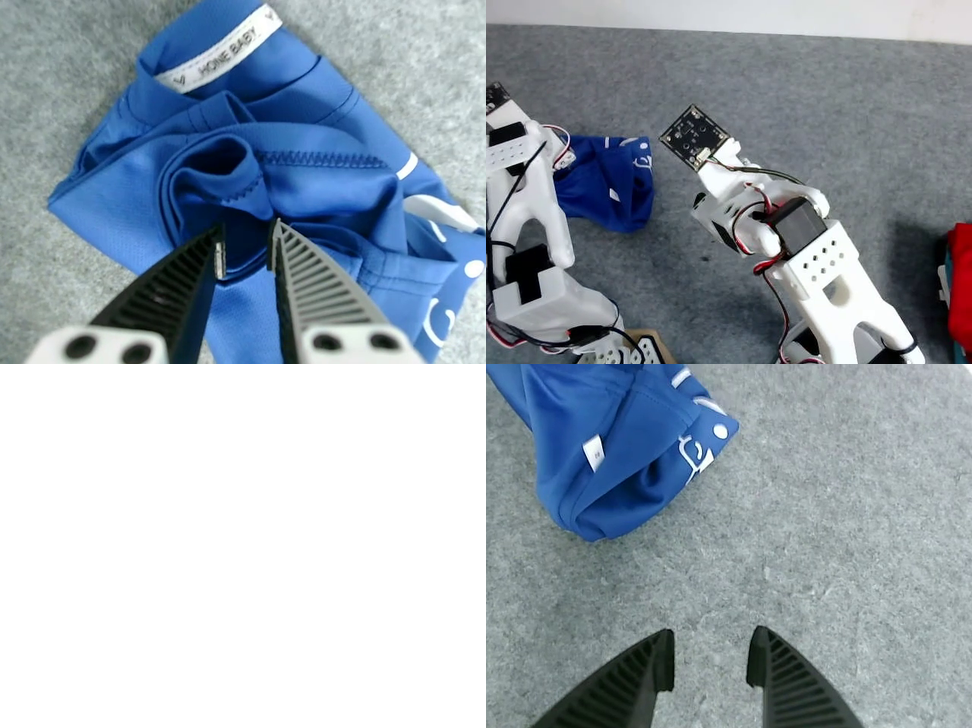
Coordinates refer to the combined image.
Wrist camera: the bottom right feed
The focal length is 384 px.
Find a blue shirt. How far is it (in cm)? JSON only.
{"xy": [612, 441], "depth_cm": 24.5}
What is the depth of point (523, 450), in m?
0.281
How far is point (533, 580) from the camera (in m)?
0.264
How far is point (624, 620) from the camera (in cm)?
26.8
